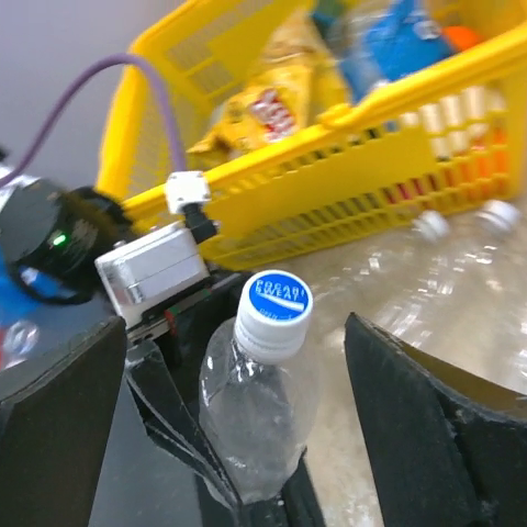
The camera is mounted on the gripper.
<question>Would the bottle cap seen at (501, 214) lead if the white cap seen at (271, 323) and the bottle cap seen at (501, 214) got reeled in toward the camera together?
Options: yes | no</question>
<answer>no</answer>
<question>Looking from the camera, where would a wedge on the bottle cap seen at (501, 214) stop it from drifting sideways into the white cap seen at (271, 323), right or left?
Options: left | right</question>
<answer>left</answer>
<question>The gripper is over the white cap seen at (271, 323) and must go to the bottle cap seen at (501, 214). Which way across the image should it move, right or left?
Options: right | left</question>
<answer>right</answer>
